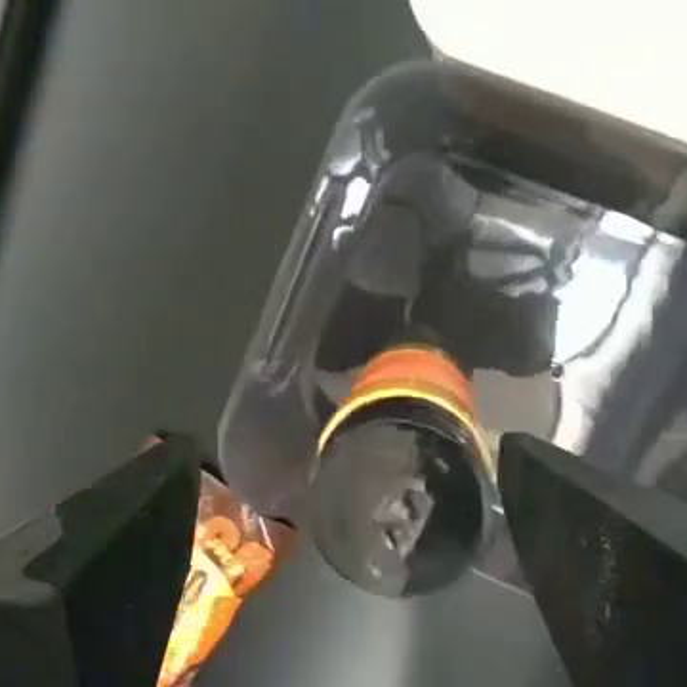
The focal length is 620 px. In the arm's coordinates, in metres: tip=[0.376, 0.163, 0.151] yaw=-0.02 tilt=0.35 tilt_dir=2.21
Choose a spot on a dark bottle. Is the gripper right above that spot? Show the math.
Dark bottle: pixel (395, 476)
Going straight down, the gripper lands at: (370, 422)
Error right in the picture ≈ 0.005 m
Error up in the picture ≈ -0.012 m
Picture right, in the arm's axes = (cos(yaw), sin(yaw)) = (cos(-0.02), sin(-0.02)) = (1.000, -0.020)
Picture up, in the arm's axes = (-sin(yaw), cos(yaw)) = (0.020, 1.000)
Move = error right × picture right + error up × picture up = 0.005 × (1.000, -0.020) + (-0.012) × (0.020, 1.000) = (0.005, -0.012) m
Target = tip + move = (0.376, 0.163) + (0.005, -0.012) = (0.381, 0.151) m
Distance to move = √(0.005² + (-0.012)²) = 0.013 m
Lined up (within 0.02 m)? 0.013 < 0.02, so yes
